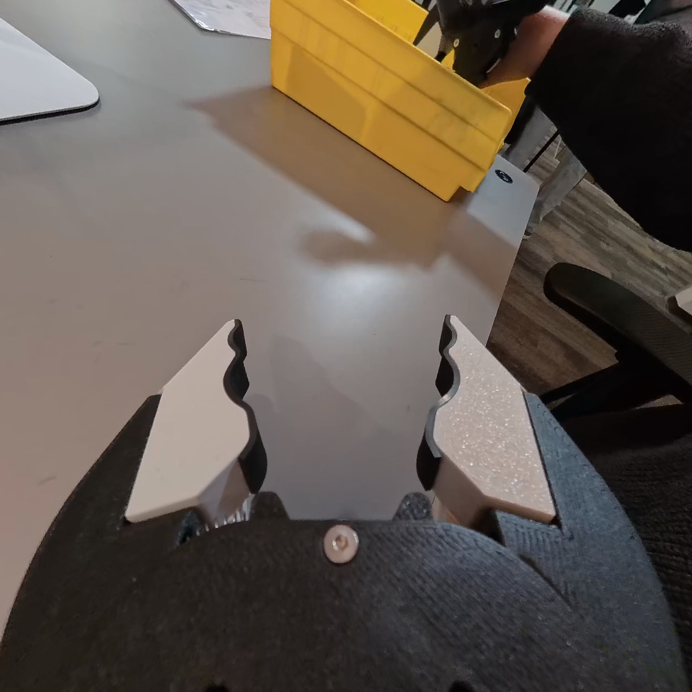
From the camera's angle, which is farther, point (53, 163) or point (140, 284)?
point (53, 163)

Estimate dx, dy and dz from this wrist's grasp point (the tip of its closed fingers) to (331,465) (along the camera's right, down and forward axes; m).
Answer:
(-0.008, 0.081, 0.008)

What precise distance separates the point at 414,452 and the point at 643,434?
0.226 meters

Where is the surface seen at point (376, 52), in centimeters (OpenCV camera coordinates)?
(3.0, -29.0, 28.7)

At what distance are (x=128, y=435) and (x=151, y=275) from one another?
0.144m

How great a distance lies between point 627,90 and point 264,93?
14.41 inches

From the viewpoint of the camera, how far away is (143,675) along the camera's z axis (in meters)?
0.037

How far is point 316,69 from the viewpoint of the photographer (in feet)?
1.061

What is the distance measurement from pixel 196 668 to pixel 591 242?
10.990ft

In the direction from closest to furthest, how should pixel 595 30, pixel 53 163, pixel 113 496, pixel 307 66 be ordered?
1. pixel 113 496
2. pixel 53 163
3. pixel 595 30
4. pixel 307 66

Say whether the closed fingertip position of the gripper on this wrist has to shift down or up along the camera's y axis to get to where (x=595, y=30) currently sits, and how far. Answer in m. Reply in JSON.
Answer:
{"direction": "up", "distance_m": 0.270}

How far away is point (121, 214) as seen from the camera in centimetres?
19.7

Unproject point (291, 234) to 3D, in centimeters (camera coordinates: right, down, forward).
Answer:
(-4.6, -9.3, 24.2)

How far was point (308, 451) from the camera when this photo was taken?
0.527 ft

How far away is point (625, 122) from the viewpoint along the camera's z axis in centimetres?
26.7

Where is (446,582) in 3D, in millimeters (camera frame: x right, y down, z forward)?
(16, 37, 46)

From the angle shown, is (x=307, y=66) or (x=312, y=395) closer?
(x=312, y=395)

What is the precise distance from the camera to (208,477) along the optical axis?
0.064 metres

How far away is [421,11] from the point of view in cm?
39.0

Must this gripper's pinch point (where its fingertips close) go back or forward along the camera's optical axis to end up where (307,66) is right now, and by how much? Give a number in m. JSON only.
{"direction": "forward", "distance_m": 0.173}

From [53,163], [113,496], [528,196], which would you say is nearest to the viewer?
[113,496]

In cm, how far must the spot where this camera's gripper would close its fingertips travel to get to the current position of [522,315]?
174.2

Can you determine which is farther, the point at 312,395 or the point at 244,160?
the point at 244,160

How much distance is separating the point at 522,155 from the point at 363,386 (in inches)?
83.24

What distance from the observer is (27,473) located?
0.391 feet

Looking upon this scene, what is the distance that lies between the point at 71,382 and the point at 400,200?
326mm

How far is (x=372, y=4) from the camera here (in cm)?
40.5
